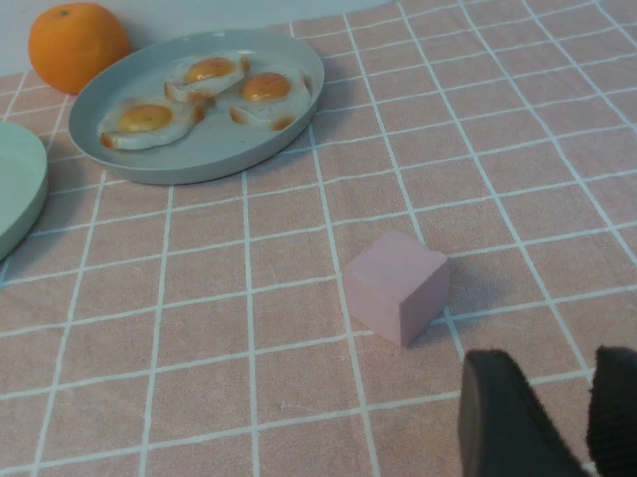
Along the viewing direction, how far away is pixel (626, 432) in centimetres?
=> approximately 9.6 centimetres
In this picture, how far from the camera is pixel (173, 181) in centimetres?
=> approximately 39.3 centimetres
Out of pixel (514, 52) and pixel (605, 269), which one is the farther away?
=> pixel (514, 52)
As seen in the photo, which lies farther from the camera: pixel (173, 338) or pixel (405, 197)?
=> pixel (405, 197)
Where along the depth axis is pixel (172, 285), counting from the camera in centimetres?
=> approximately 33.2 centimetres
How long would a straight line from pixel (514, 52) to pixel (605, 269) be in centimetres?
=> approximately 22.5 centimetres
